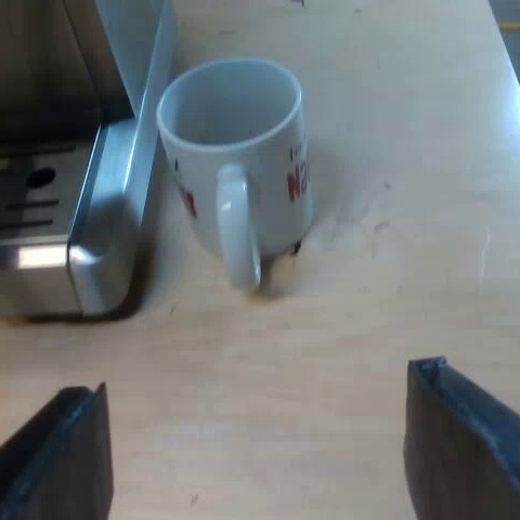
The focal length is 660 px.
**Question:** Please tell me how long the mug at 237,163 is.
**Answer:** I'd put the mug at 237,163 at 12.1 cm.

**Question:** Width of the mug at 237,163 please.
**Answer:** It's about 7.6 cm across.

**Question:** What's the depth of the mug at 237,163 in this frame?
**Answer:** Close to 34.5 cm.

